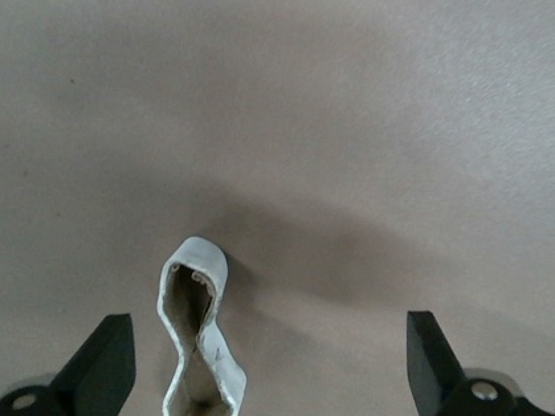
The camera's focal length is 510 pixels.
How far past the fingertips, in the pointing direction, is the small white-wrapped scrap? About 0.020 m
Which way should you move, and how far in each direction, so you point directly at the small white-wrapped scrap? 0.027 m to the left, then 0.040 m down
